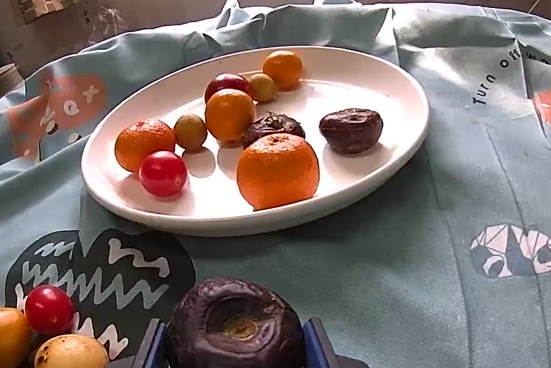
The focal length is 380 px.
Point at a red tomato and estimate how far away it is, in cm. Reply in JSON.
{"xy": [163, 174], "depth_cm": 23.1}
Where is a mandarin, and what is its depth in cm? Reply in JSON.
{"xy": [279, 168], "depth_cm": 18.8}
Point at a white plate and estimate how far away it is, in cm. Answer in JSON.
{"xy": [340, 79], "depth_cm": 31.1}
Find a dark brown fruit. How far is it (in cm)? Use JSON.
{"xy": [351, 130], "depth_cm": 22.4}
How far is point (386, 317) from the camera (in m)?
0.152
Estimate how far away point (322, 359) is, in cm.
9.7
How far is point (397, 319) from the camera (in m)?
0.149
